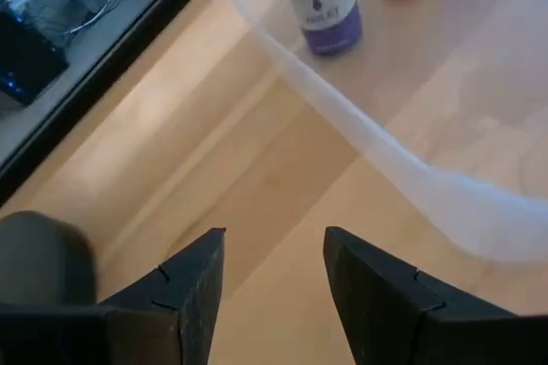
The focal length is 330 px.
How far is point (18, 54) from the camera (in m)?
1.785
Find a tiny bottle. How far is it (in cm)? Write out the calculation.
Pixel: (329, 16)
Endpoints: (301, 27), (361, 27)
Span in pixels = 361 - 301 = 60 px
Physical span ≈ 3.6 cm
Depth = focal length × physical span / span in pixels = 330 × 3.6 / 60 = 19.8 cm
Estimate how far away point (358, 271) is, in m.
0.078
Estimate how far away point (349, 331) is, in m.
0.086
